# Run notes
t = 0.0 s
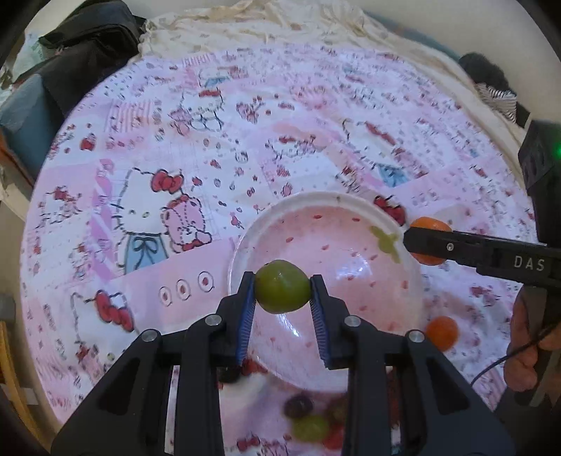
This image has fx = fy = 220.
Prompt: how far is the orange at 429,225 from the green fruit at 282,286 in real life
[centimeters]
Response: 12.3 cm

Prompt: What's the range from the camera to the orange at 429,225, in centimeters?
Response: 13.9 cm

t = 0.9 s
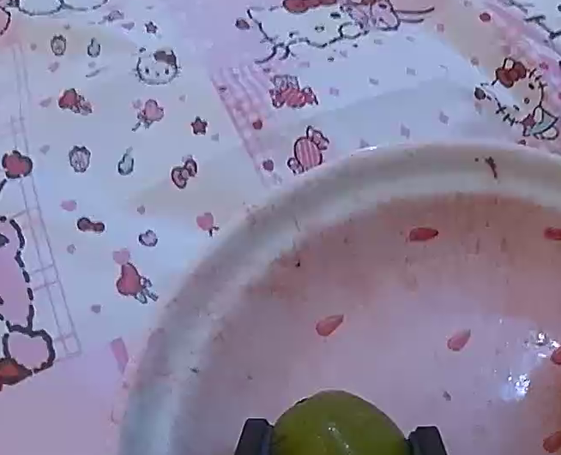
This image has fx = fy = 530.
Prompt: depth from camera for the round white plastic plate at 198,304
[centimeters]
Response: 13.4 cm

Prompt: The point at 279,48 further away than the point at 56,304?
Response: yes

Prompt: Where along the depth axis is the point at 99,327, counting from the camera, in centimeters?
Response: 13.8 cm

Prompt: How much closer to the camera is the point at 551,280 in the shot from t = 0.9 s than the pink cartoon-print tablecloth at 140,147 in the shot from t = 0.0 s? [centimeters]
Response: 8.5 cm

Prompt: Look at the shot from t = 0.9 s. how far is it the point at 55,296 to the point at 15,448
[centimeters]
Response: 4.4 cm

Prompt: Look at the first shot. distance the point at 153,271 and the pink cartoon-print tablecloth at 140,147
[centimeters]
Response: 17.7 cm

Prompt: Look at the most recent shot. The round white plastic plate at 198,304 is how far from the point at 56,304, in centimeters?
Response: 4.4 cm

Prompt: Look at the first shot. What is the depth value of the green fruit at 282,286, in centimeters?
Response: 10.5 cm

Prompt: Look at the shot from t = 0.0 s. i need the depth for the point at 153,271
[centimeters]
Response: 17.4 cm

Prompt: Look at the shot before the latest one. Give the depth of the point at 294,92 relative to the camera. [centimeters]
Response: 34.3 cm

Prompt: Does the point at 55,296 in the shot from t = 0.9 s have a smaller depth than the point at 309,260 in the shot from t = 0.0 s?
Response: yes

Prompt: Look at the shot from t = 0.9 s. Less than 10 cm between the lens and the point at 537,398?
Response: no

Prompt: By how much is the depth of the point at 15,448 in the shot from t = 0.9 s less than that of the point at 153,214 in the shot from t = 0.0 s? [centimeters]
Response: 7.6 cm

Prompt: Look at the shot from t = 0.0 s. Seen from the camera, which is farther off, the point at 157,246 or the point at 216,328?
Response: the point at 157,246

